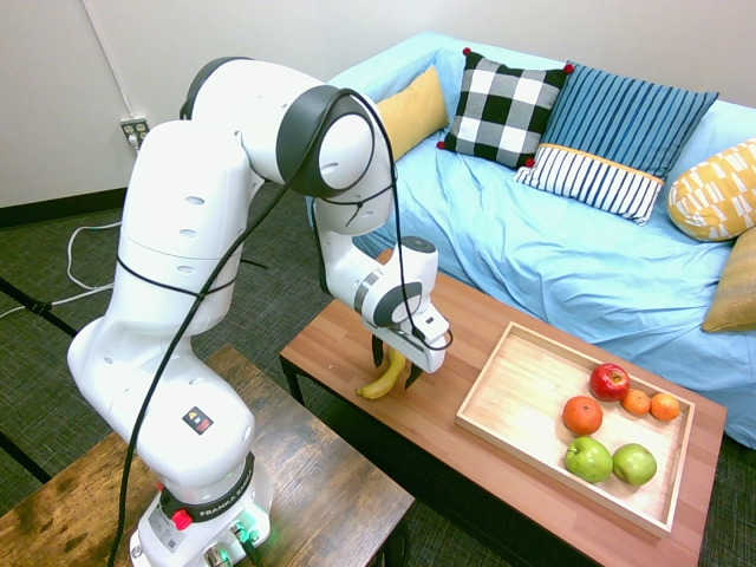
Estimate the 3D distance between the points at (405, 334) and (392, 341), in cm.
4.5
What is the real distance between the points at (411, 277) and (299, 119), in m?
0.432
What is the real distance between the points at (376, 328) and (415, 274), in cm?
22.2
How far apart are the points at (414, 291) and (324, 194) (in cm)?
37.2
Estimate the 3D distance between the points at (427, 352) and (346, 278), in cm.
22.6
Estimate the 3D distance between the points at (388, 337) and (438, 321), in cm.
12.8
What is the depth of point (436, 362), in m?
0.916
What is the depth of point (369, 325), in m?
1.012
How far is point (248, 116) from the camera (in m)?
0.457
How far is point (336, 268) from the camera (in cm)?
82.5
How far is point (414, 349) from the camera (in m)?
0.937
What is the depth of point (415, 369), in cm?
96.9
